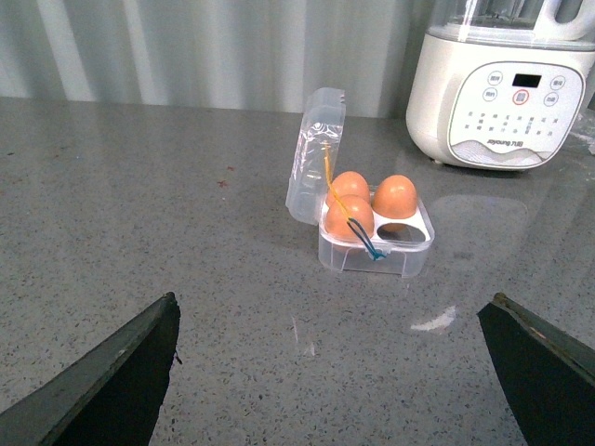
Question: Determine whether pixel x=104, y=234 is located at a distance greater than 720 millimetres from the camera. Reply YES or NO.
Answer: NO

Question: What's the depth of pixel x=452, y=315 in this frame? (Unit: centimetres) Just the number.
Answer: 28.4

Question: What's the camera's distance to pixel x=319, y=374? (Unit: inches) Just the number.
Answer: 9.2

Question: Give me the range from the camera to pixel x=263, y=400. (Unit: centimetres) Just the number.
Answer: 21.7

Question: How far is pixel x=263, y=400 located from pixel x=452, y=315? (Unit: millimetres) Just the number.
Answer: 158

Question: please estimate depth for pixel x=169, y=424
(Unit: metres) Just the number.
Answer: 0.202

